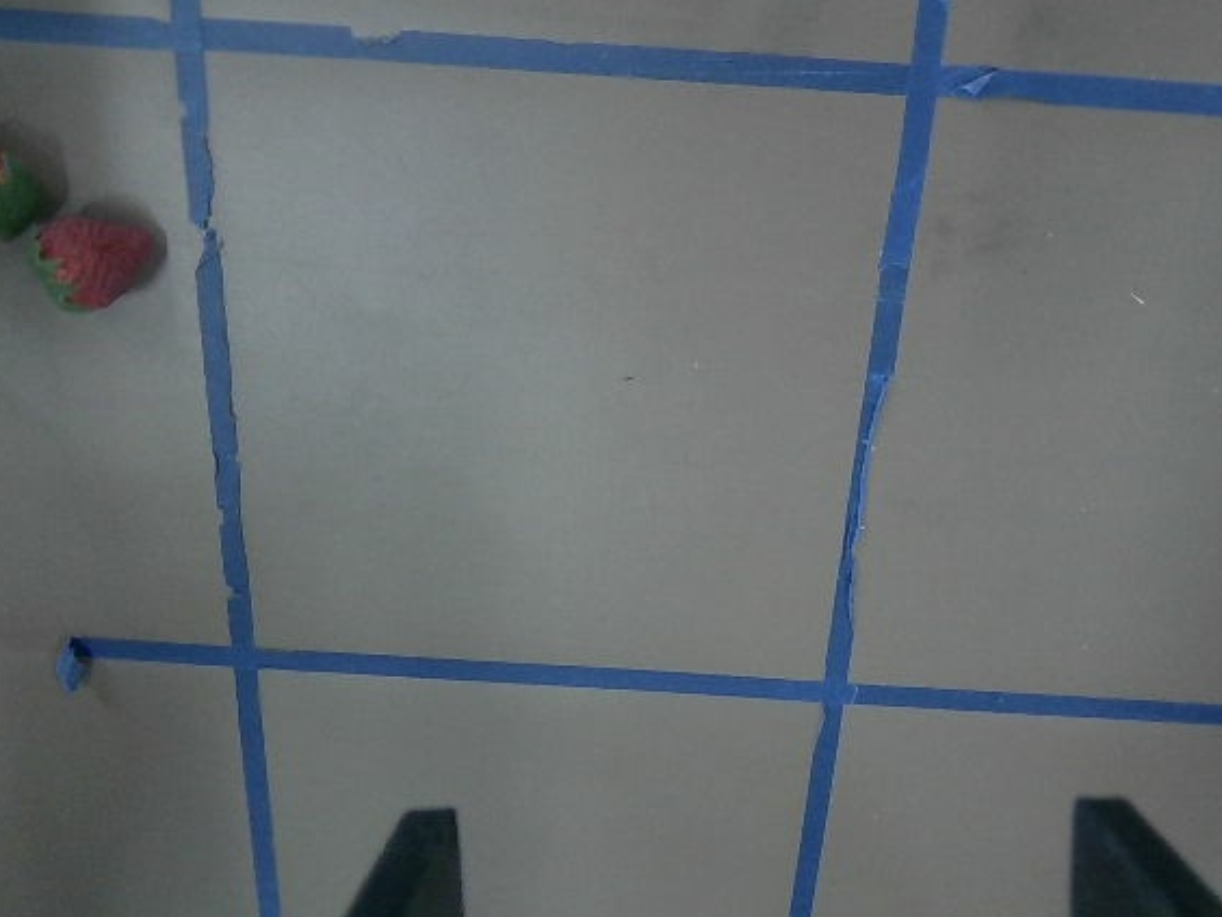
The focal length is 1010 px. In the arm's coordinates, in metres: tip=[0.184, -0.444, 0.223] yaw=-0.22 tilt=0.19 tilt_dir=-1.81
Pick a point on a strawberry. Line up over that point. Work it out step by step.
Strawberry: at (89, 261)
Going straight down, the gripper lands at: (722, 442)
Gap right in the image ≈ -0.212 m
Gap up in the image ≈ 0.074 m
Image right, in the arm's axes = (cos(yaw), sin(yaw)) = (cos(-0.22), sin(-0.22)) = (0.976, -0.218)
Image up, in the arm's axes = (-sin(yaw), cos(yaw)) = (0.218, 0.976)
Move = gap right × image right + gap up × image up = -0.212 × (0.976, -0.218) + 0.074 × (0.218, 0.976) = (-0.191, 0.118) m
New position = tip + move = (0.184, -0.444) + (-0.191, 0.118) = (-0.007, -0.326) m
Distance to move = √((-0.191)² + 0.118²) = 0.225 m
Lined up to begin with (within 0.02 m)? 0.225 ≥ 0.02, so no
